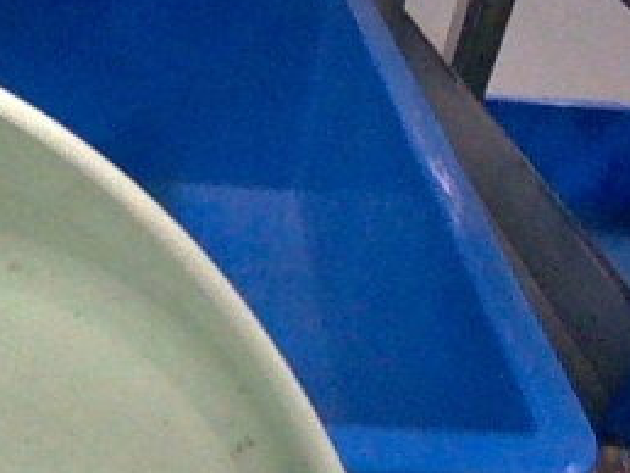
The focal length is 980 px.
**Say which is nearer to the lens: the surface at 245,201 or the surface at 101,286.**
The surface at 101,286, I think.

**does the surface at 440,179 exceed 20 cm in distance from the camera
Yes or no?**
yes

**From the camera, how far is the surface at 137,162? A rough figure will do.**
Maybe 73 cm.

